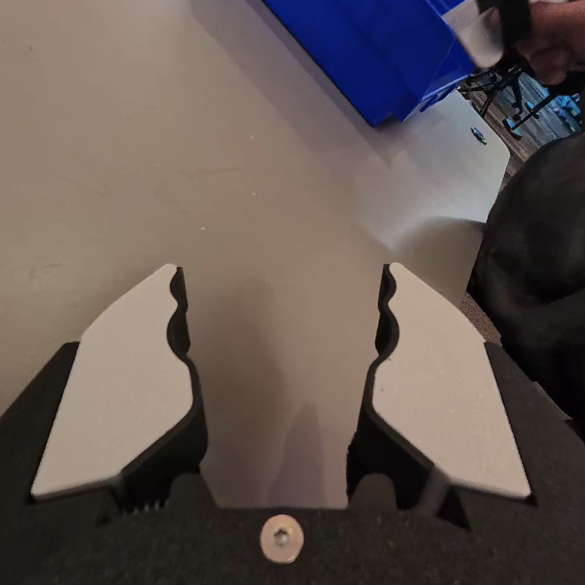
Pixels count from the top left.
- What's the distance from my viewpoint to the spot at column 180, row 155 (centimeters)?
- ~21.8 cm
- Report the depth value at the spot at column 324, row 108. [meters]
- ~0.334 m
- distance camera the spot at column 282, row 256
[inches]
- ~8.9 in
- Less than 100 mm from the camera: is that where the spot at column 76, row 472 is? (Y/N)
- Y
